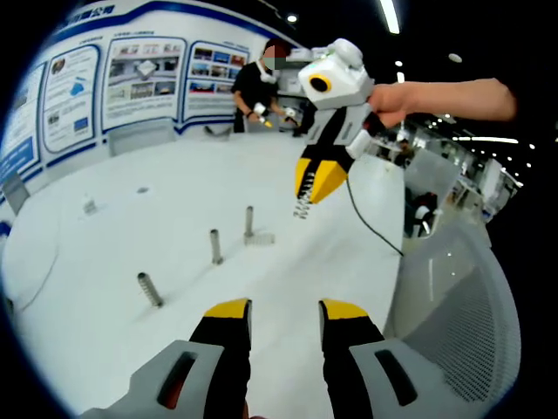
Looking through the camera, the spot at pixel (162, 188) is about 42.1cm away.
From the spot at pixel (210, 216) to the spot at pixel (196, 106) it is 219.3cm.
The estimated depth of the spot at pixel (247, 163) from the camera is 65.9cm.
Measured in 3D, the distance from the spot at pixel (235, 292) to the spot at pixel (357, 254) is 22.5cm.
